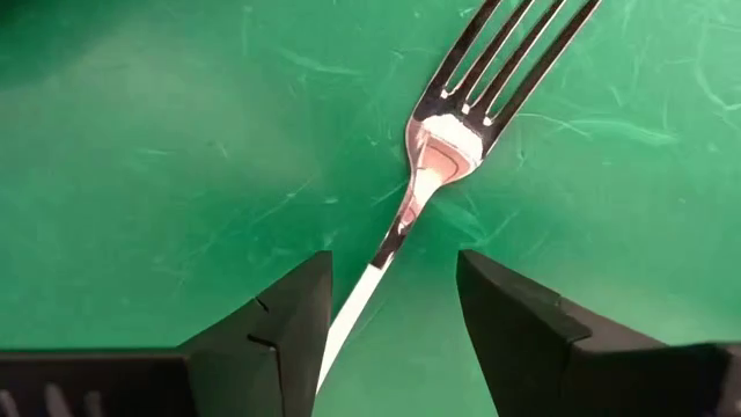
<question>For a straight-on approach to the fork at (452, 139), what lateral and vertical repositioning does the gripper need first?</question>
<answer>0.014 m to the right, then 0.036 m up</answer>
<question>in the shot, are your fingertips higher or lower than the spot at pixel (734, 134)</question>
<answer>lower</answer>
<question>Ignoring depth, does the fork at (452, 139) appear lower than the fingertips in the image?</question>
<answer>no</answer>
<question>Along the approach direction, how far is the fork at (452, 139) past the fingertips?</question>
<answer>~0.014 m</answer>
